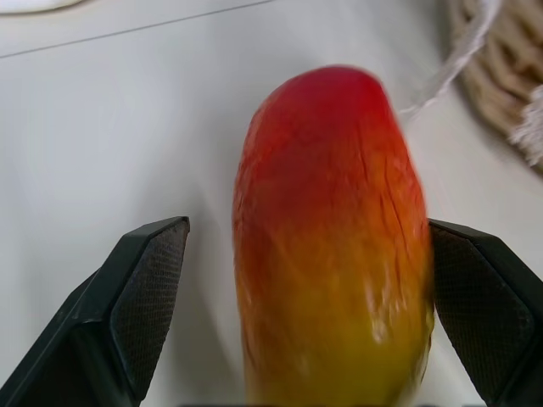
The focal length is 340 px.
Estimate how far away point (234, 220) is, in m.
0.08
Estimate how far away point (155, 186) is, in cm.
13.2
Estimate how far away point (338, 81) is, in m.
0.09
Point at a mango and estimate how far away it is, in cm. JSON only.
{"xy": [331, 246], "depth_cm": 6.5}
